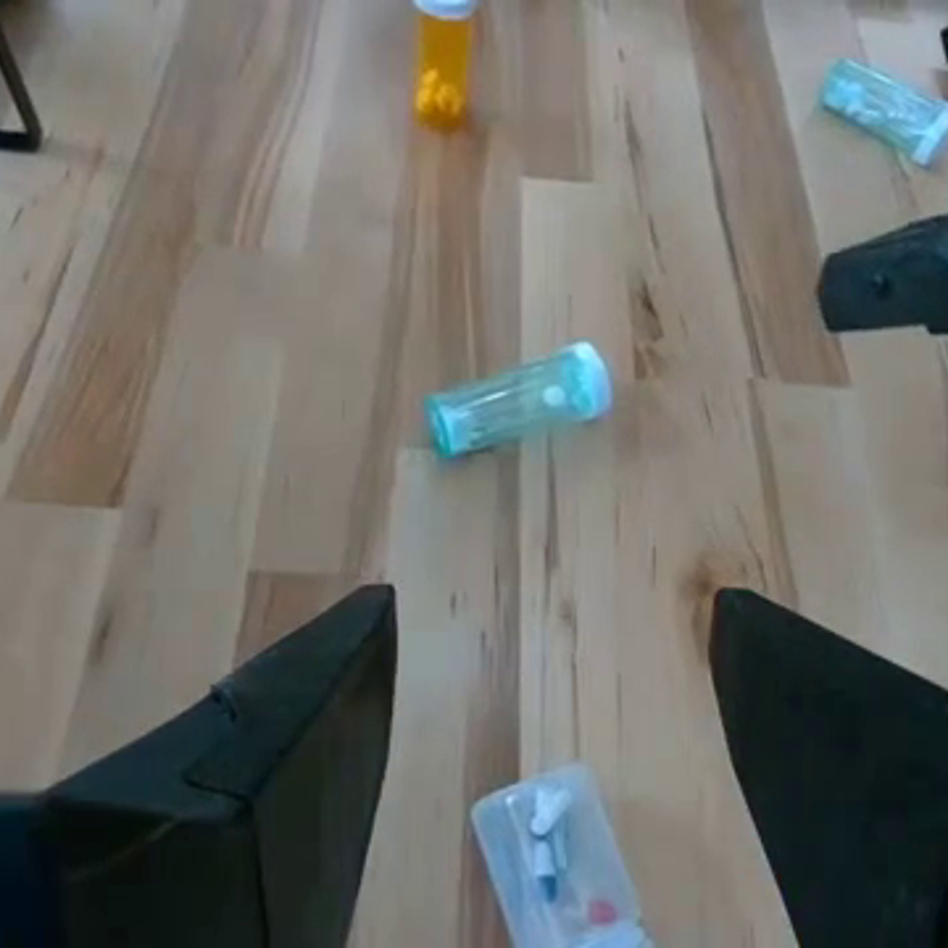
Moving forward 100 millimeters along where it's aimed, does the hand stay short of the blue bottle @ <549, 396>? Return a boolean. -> true
